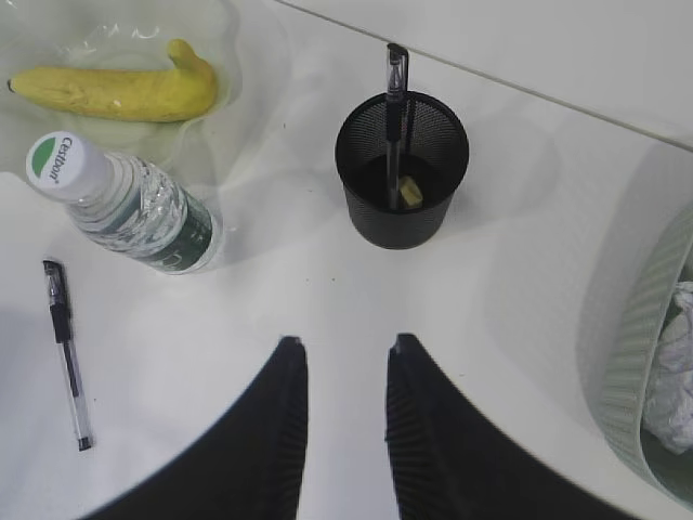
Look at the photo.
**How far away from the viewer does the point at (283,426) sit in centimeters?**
about 8.2 centimeters

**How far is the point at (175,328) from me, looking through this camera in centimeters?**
about 41.7 centimeters

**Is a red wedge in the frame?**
no

